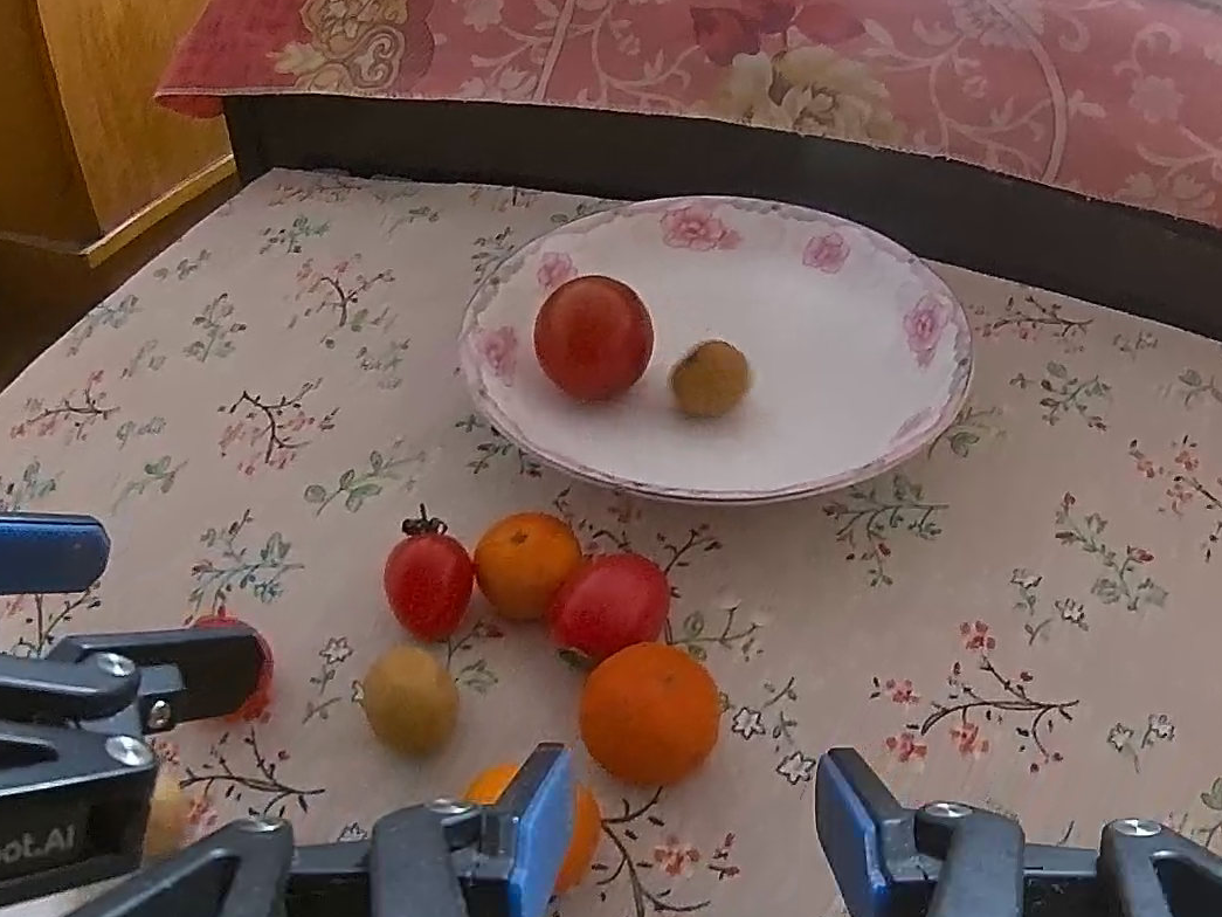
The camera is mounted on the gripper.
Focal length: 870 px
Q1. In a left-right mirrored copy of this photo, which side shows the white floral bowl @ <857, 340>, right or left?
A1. left

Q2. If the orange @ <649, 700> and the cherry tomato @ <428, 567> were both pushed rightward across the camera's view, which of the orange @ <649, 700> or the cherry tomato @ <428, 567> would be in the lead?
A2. the orange

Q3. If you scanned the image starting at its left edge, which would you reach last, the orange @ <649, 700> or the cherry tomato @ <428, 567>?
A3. the orange

